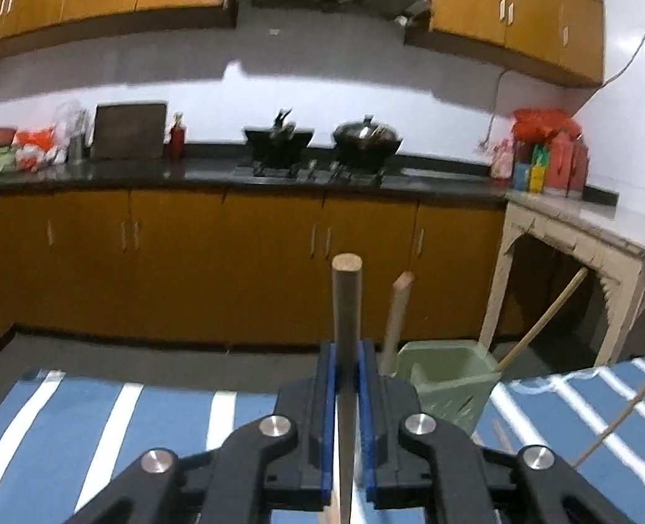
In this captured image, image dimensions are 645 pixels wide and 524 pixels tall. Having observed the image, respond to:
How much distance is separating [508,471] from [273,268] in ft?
4.827

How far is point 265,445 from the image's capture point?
70mm

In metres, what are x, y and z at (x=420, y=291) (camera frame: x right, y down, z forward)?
(0.429, 0.129, 1.633)

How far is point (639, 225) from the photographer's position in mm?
1099

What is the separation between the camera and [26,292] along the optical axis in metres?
1.415

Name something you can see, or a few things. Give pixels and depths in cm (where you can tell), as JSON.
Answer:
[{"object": "green holder", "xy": [447, 381]}, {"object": "chopstick", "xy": [345, 324]}, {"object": "striped tablecloth", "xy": [98, 448], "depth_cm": 35.0}]

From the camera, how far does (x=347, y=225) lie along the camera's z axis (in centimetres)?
149.3

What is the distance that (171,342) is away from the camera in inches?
64.61

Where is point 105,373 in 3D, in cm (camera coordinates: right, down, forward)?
(-90.8, 46.2, 136.3)

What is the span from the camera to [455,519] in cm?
4.9

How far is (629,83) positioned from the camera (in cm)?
138.1

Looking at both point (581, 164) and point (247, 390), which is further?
point (581, 164)

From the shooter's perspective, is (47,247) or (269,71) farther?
(269,71)

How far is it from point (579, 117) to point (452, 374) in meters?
2.269

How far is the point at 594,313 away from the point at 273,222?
1.811m

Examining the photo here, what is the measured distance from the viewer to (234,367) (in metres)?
1.542

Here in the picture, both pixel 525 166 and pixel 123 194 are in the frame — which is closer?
pixel 123 194

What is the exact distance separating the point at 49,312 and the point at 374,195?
1.576 m
